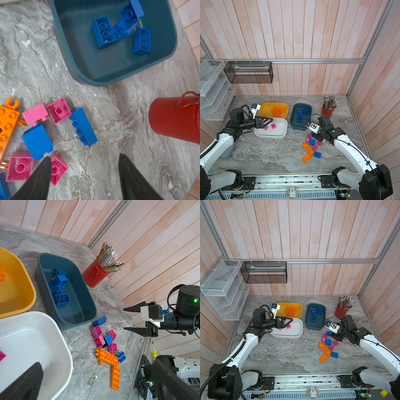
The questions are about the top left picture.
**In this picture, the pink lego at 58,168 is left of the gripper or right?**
Left!

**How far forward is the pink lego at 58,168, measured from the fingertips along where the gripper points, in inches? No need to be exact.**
2 in from the fingertips.

